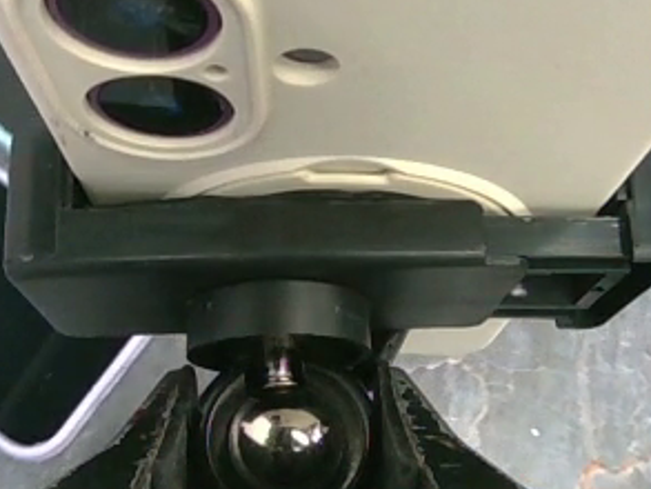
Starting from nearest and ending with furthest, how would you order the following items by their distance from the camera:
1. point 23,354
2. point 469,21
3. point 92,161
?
point 469,21
point 92,161
point 23,354

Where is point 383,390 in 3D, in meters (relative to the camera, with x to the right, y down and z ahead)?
(0.008, 0.022, 0.129)

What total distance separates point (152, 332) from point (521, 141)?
6.6 cm

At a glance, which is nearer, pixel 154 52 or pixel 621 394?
pixel 154 52

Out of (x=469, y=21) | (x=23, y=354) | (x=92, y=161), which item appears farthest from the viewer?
(x=23, y=354)

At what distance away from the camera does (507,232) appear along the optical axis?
0.395ft

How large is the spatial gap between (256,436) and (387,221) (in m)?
0.033

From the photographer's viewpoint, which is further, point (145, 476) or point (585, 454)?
point (585, 454)

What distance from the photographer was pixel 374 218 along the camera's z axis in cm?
11.6

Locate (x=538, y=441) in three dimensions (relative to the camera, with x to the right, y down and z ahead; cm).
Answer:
(7.5, 7.0, 30.7)

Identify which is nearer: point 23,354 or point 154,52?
point 154,52

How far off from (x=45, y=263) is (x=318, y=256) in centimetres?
3.6

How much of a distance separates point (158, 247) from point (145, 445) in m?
0.026

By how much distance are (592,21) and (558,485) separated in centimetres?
25.1

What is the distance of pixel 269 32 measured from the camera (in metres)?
0.082

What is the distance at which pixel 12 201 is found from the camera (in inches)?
4.53

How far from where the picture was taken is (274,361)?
0.392 feet

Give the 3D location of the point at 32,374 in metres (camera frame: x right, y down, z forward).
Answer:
(-0.096, 0.043, 0.281)

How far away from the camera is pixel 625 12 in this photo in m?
0.079

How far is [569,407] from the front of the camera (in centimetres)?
31.3

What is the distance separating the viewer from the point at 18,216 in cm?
11.4

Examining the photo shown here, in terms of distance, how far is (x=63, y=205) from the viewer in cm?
11.6
